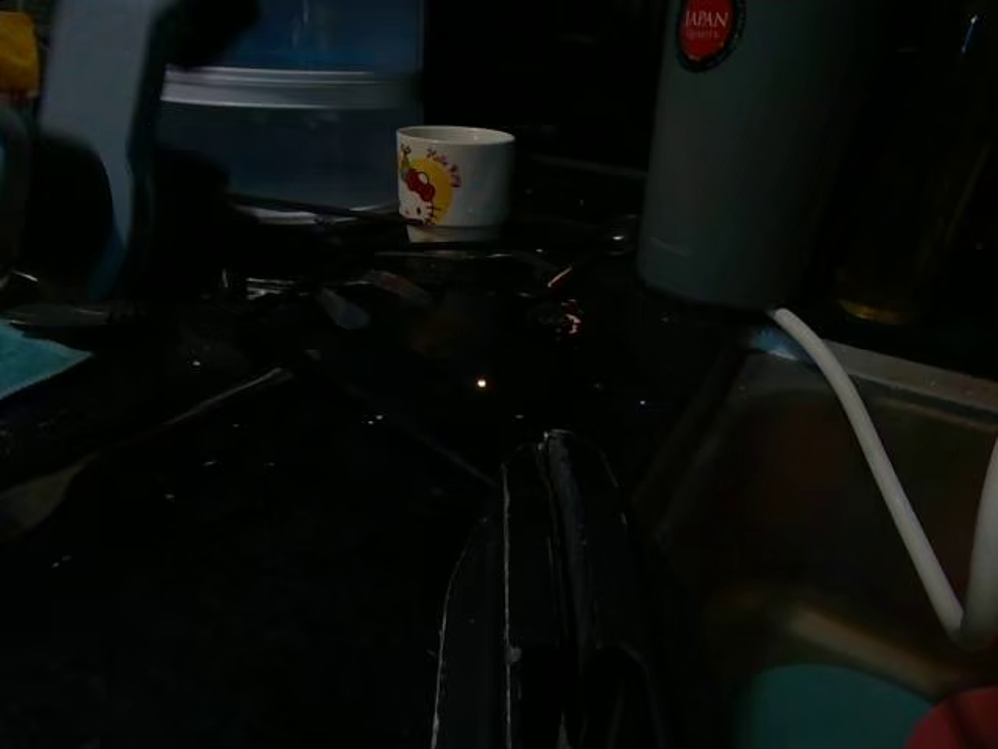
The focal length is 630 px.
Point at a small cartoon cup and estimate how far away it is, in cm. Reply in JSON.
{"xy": [456, 170], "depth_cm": 44.0}
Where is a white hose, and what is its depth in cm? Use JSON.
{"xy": [975, 628], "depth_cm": 25.6}
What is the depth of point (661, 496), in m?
0.271
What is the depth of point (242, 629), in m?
0.175
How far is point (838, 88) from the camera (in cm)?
34.5
